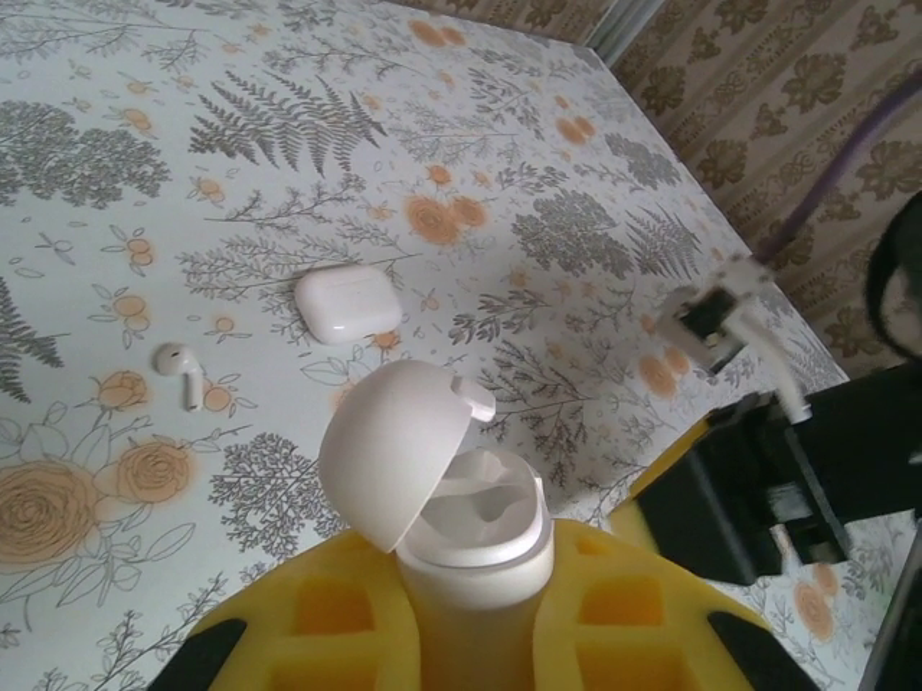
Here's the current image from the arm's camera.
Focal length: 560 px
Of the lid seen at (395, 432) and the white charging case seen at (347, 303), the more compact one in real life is the lid.
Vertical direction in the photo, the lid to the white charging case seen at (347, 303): up.
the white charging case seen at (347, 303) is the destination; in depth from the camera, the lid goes farther
